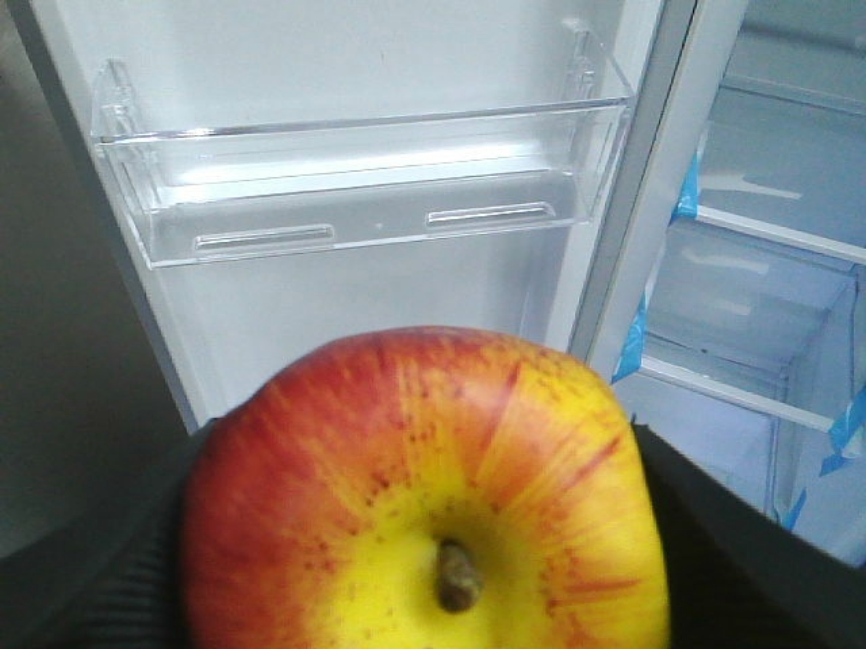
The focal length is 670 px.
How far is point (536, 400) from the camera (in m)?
0.090
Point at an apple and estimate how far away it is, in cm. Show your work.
Position in the image: (428, 487)
Edges: (187, 488), (646, 488)
Size in pixels = 646 - 187 = 459 px
Actual size ≈ 6.2 cm
Depth = focal length · actual size / size in pixels = 670 · 6.2 / 459 = 9.1 cm
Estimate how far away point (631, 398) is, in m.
1.319
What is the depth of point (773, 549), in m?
0.076
